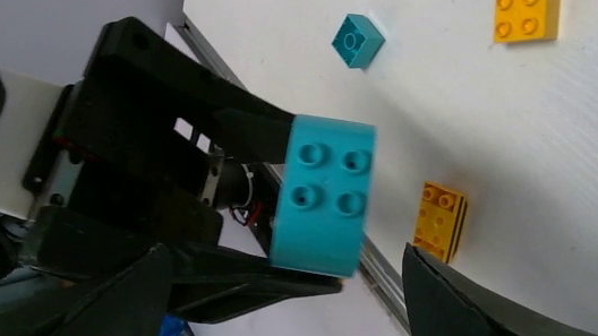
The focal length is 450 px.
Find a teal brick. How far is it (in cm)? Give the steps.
Pixel: (323, 198)
Edges: (312, 273), (335, 120)
Apparent span = √((335 − 312)² + (273 − 120)²) = 155 px
Actual span ≈ 6.0 cm
Depth = focal length × actual span ÷ apparent span = 450 × 6.0 ÷ 155 = 17.4 cm
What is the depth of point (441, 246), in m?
0.343
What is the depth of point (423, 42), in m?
0.342
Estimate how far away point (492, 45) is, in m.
0.300
